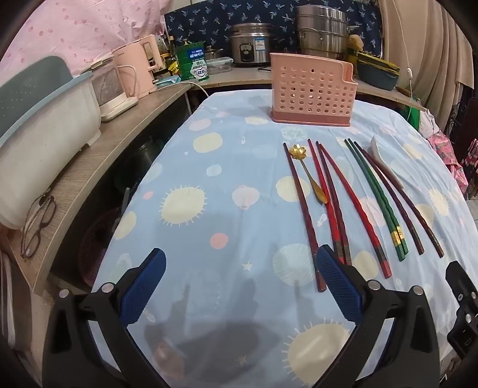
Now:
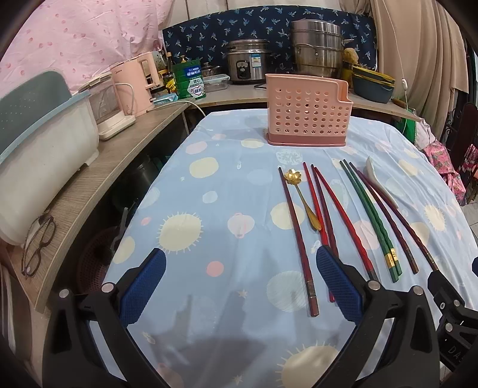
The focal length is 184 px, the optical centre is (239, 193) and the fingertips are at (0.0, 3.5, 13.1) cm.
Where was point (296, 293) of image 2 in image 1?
[303, 266]
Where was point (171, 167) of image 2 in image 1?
[174, 144]
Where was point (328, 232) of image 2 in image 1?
[334, 205]
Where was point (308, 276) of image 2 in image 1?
[315, 249]
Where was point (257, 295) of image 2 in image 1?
[263, 269]
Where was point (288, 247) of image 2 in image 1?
[294, 219]
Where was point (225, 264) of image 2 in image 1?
[230, 236]
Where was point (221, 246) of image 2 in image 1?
[226, 218]
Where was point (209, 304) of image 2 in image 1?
[213, 277]
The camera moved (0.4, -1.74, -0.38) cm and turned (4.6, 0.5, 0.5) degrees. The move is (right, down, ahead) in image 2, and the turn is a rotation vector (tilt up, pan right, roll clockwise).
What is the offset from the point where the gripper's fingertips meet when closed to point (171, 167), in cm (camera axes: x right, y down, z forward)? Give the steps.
In image 1: (174, 144)
Lens distortion: small
Without the rotation = (174, 144) rotated by (-4.6, -0.5, -0.5) degrees = (173, 160)
Shift in y = 160 - 167 = -7 px, too small to triangulate
Estimated depth ~ 34.5 cm
Right of the camera ~ -13.5 cm
Down from the camera ~ -5.1 cm
Offset = (right, down, depth) - fingertips = (-13.5, -5.1, 34.5) - (0.0, 3.5, 13.1) = (-13.5, -8.6, 21.4) cm
Between the fingers? no
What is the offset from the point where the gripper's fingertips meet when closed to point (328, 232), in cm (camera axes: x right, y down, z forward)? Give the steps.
In image 1: (334, 205)
Lens distortion: too large to triangulate
Estimated depth ~ 20.9 cm
Right of the camera ~ 11.2 cm
Down from the camera ~ 4.8 cm
Offset = (right, down, depth) - fingertips = (11.2, 4.8, 20.9) - (0.0, 3.5, 13.1) = (11.2, 1.3, 7.8) cm
Between the fingers? no
